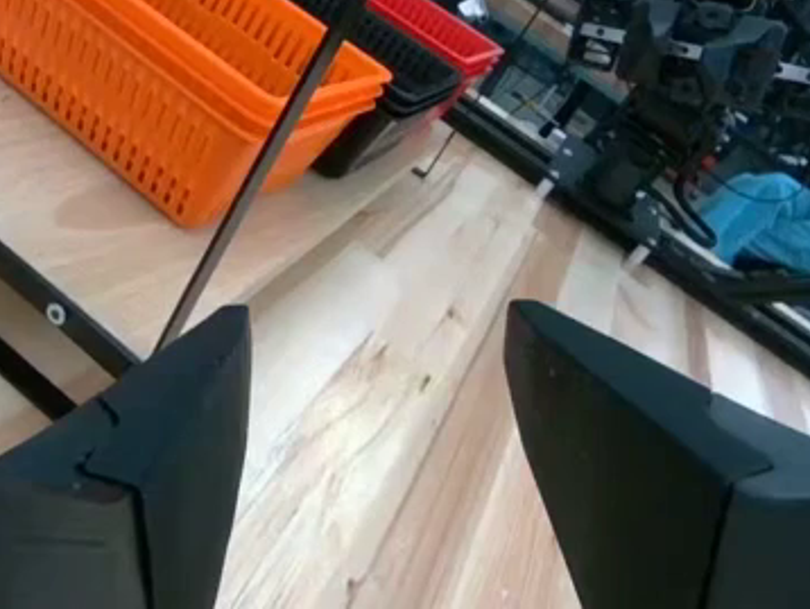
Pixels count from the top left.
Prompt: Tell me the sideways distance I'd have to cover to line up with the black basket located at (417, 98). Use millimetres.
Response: 42 mm to the right

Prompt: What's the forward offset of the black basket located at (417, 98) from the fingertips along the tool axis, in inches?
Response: approximately 10 in

